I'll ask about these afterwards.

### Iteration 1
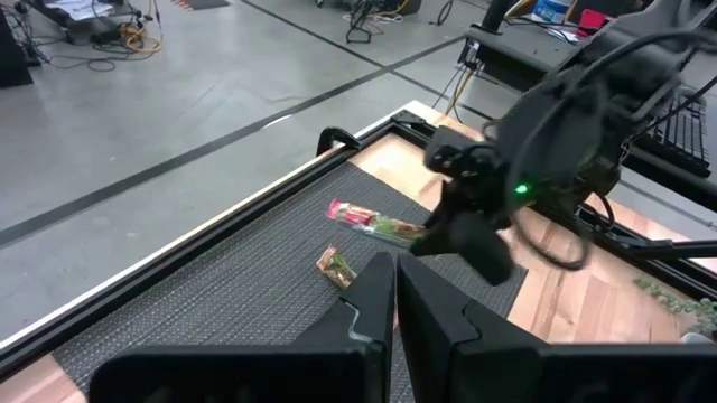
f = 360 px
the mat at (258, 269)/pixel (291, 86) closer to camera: the mat at (258, 269)
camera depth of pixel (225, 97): 2.35 metres
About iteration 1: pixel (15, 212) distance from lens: 1.45 metres
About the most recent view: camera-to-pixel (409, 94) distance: 2.91 metres

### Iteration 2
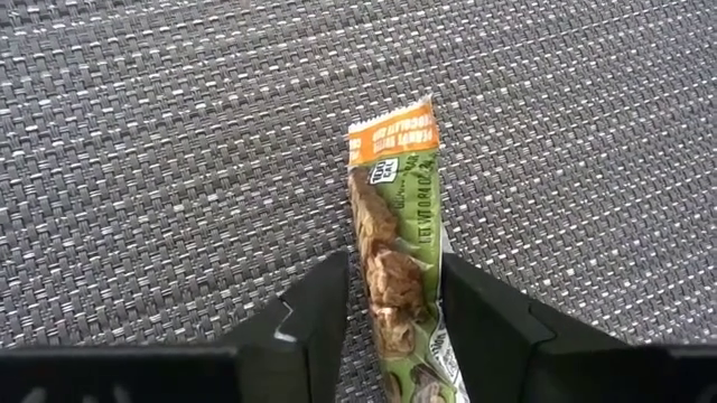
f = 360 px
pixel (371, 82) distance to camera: 0.13 metres
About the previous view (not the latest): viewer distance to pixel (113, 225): 1.49 metres
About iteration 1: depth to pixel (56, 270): 1.30 metres
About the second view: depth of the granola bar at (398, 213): 0.10 metres
